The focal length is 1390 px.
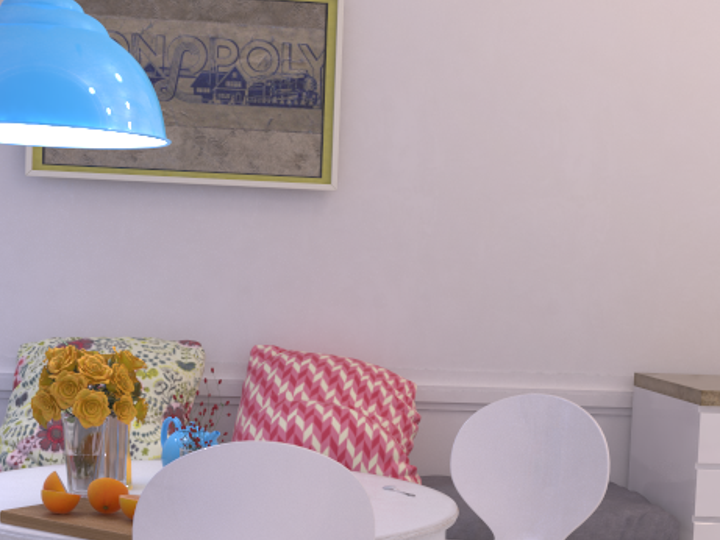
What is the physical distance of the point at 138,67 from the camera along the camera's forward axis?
3.03 m

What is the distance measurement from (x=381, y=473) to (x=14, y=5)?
175cm

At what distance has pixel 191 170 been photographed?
14.5 ft

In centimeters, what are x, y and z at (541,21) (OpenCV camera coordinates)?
(59, -81, 459)

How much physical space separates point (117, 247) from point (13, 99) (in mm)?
1671

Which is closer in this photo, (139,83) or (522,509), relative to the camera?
(139,83)

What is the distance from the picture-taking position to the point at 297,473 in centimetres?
243

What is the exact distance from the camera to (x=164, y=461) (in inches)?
126

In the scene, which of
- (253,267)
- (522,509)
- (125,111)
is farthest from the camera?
(253,267)

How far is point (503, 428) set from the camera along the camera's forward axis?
11.9 feet

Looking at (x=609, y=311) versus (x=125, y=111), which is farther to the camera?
(x=609, y=311)

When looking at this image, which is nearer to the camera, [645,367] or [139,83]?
[139,83]

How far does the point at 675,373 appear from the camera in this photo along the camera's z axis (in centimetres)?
460

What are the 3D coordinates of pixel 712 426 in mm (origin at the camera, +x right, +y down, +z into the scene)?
(1018, 452, 3944)

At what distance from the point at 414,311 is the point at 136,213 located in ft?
3.12

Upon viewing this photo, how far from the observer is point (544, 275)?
460cm

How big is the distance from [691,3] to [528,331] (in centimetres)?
121

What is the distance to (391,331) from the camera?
14.9 ft

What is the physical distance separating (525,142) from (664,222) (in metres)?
0.54

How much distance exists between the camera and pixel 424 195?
15.0ft

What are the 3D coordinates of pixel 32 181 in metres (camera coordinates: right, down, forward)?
(-1.03, -0.27, 4.43)

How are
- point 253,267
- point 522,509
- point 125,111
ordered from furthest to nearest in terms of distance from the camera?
point 253,267 > point 522,509 > point 125,111

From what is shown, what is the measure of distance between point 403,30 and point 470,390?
119cm
